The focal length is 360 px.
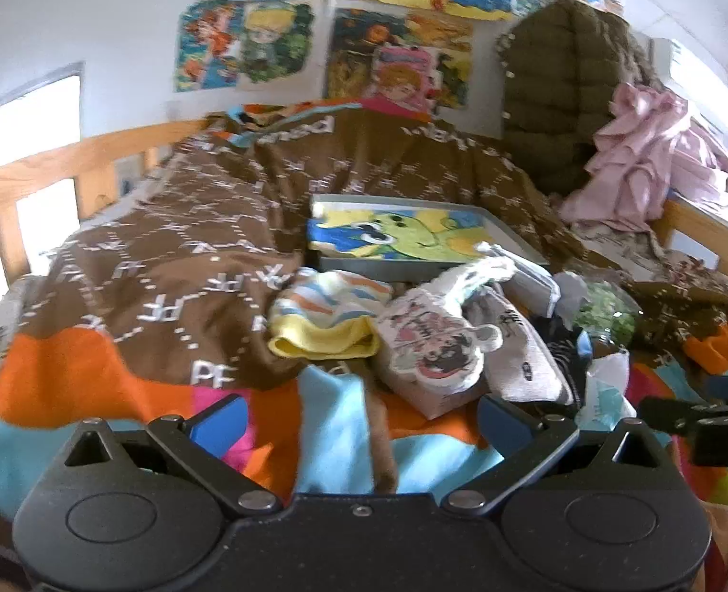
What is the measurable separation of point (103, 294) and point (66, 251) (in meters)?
0.067

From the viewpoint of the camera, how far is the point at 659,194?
1.746 feet

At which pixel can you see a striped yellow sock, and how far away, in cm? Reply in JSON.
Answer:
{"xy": [328, 316], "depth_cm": 32.2}

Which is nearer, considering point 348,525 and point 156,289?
point 348,525

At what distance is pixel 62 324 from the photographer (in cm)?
18.5

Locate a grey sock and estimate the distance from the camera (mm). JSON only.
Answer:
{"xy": [516, 359], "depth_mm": 248}

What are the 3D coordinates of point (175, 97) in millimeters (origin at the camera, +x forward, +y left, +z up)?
(1055, 702, 754)

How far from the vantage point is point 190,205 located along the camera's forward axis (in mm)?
480

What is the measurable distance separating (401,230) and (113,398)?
540 mm

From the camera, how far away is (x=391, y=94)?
1.140 m

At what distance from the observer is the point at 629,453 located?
7.0cm

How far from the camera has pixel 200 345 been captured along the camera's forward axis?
0.831ft

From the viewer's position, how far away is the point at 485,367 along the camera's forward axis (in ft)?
0.833

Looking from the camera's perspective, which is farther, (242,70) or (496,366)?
(242,70)

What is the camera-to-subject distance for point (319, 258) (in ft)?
1.489

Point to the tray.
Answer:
(435, 268)

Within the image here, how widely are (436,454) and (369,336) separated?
0.119 metres

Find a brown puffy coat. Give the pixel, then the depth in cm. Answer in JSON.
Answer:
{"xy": [564, 96], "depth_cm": 77.6}

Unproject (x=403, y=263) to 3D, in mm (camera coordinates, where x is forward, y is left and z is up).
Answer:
(464, -51, 42)

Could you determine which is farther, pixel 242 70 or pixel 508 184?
pixel 242 70

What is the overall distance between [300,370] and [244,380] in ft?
0.146
